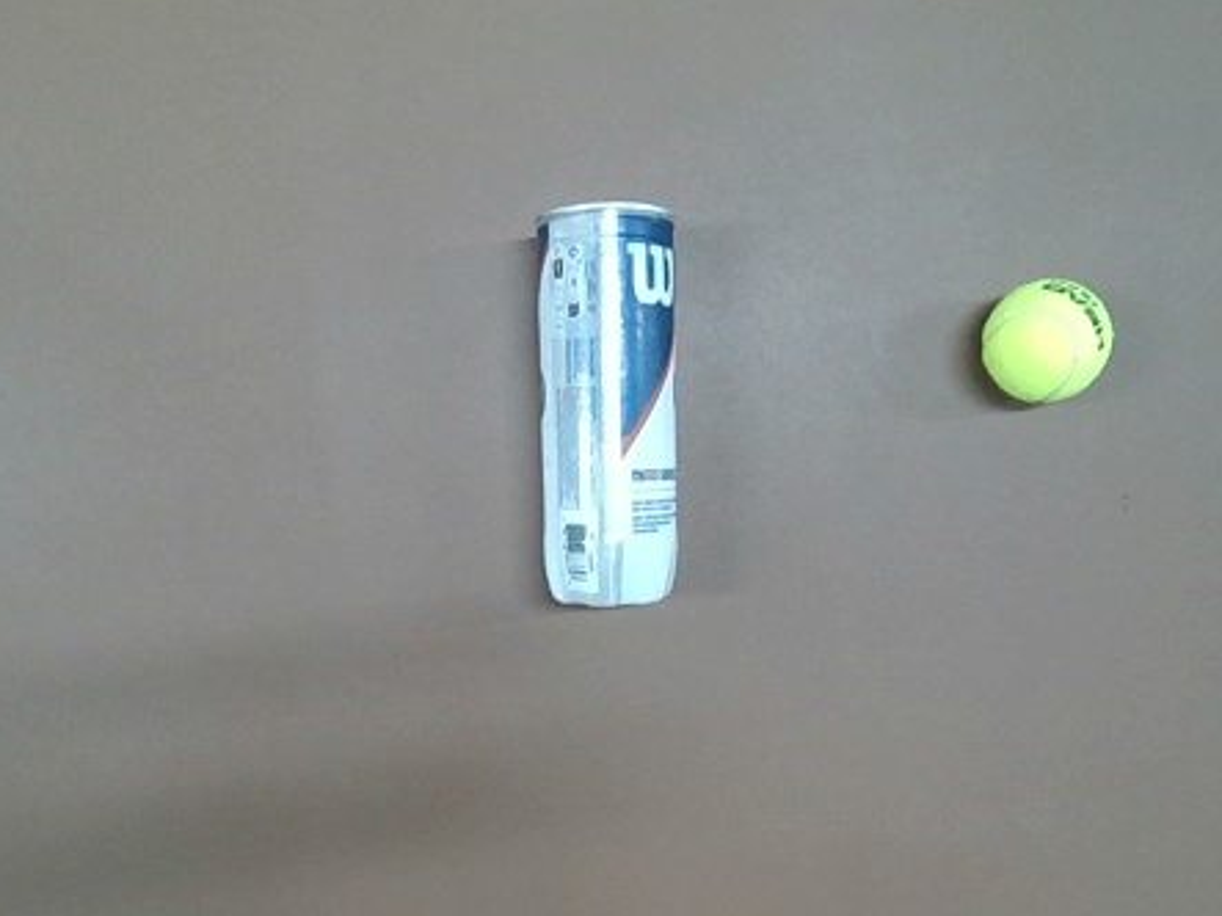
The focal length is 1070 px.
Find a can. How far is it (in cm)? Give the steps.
Pixel: (608, 442)
Endpoints: (605, 202), (610, 605)
Size in pixels = √((610 − 605)² + (605 − 202)²) = 403 px
Physical size ≈ 21.0 cm
Depth = focal length × physical size / size in pixels = 1070 × 21.0 / 403 = 55.8 cm
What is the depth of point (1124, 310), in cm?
61.7
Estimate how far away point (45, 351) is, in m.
0.622
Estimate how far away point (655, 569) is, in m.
0.579
